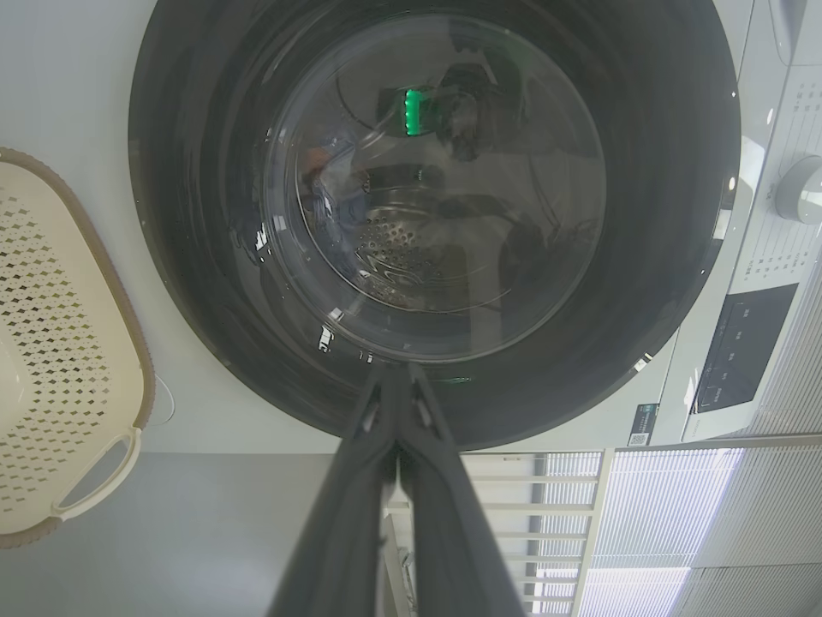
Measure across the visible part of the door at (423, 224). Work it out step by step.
Physical size: about 45.0 cm
Opposite edges: (143, 224), (714, 224)
Size in pixels = 714 - 143 = 571 px
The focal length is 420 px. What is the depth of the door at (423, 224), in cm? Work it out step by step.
Distance from the camera = focal length * physical size / size in pixels = 420 * 45.0 / 571 = 33.1 cm
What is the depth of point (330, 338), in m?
0.420
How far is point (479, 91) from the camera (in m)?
0.338
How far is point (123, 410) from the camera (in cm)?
43.7
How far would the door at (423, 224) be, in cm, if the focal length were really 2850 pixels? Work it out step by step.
Distance from the camera = focal length * physical size / size in pixels = 2850 * 45.0 / 571 = 224.6 cm
